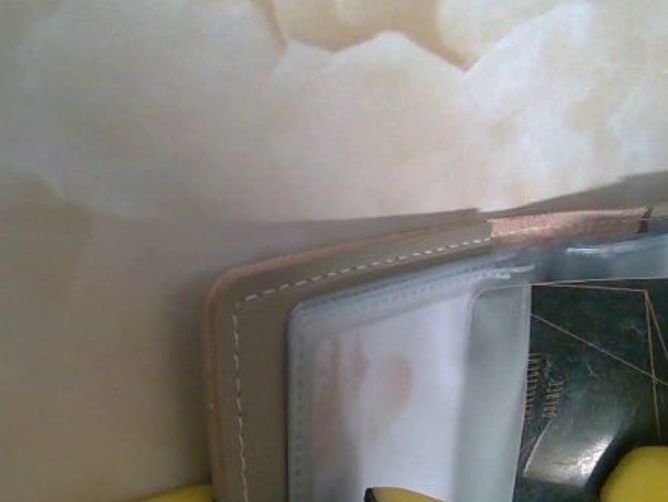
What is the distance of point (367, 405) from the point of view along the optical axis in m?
0.10

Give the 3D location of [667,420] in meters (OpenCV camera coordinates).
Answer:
(0.068, 0.035, 0.124)

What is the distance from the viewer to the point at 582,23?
0.375 ft

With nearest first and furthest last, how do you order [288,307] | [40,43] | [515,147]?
[40,43] → [288,307] → [515,147]

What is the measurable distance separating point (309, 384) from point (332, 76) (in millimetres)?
44

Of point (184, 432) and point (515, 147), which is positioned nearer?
point (184, 432)

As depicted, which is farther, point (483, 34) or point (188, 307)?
point (483, 34)

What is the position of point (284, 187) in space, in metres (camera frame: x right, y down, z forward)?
(-0.007, -0.009, 0.084)

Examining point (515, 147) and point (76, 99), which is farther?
point (515, 147)

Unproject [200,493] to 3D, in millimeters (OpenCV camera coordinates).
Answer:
(-19, 35, 82)

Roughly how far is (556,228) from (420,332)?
0.131 feet

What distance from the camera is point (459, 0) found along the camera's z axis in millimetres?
96

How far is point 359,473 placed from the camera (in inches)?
3.79

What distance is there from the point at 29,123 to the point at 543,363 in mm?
96

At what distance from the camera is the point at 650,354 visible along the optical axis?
0.12 meters

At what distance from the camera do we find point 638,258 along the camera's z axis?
0.13 m

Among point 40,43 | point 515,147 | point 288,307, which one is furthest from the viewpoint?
point 515,147

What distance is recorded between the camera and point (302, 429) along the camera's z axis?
0.09 meters

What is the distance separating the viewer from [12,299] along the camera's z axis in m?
0.07

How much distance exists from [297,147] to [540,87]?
52 mm

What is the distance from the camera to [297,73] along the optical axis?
0.268 feet

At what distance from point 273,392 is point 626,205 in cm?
9.7

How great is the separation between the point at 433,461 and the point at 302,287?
47mm
